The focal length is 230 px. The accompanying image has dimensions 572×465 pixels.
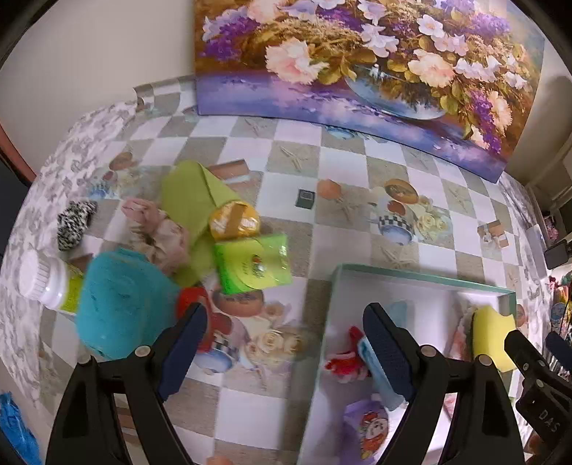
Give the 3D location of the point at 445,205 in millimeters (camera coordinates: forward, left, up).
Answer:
(266, -232, 43)

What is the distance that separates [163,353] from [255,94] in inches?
13.43

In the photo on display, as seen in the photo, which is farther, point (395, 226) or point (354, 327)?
point (395, 226)

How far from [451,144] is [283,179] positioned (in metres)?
0.301

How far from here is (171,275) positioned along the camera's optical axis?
203mm

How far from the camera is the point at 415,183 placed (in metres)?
0.278

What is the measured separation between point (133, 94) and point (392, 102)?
0.547 m

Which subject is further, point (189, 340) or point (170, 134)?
point (170, 134)

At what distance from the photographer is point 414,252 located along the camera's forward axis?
23.3 cm

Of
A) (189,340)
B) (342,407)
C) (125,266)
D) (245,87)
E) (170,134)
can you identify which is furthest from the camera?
(170,134)

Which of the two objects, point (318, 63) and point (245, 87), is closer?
point (318, 63)

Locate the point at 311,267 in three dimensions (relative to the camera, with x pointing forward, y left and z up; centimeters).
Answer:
(22.2, -2.5, -3.5)

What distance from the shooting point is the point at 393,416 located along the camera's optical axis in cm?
15.1

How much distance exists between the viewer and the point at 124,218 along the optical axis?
23.8cm

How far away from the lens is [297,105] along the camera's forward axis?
0.983ft

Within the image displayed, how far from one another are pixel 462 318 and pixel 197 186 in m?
0.360

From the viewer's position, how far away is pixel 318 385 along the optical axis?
0.558 feet

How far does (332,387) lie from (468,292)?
0.677 ft

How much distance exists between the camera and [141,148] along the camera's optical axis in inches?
11.55

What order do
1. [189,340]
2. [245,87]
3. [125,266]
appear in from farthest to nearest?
[245,87] > [125,266] > [189,340]

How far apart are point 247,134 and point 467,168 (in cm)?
39.5

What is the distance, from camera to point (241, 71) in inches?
10.38

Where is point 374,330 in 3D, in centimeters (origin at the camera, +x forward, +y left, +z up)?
(9.7, -4.4, -4.8)
